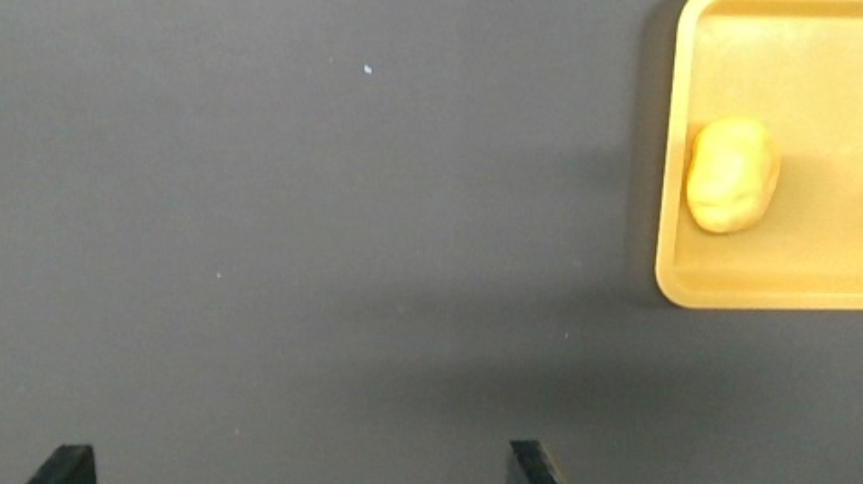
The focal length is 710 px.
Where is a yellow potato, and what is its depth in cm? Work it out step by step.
Position in the image: (731, 183)
Edge pixels: (723, 232), (743, 118)
Apparent size = sqrt((743 - 723)^2 + (232 - 118)^2) = 116 px
Real size: about 9.1 cm
Distance from the camera = focal length * real size / apparent size = 710 * 9.1 / 116 = 55.7 cm
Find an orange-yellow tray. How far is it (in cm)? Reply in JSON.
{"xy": [820, 60], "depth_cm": 57.1}
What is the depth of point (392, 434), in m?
0.633
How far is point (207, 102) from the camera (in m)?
0.580
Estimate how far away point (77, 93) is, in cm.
57.8
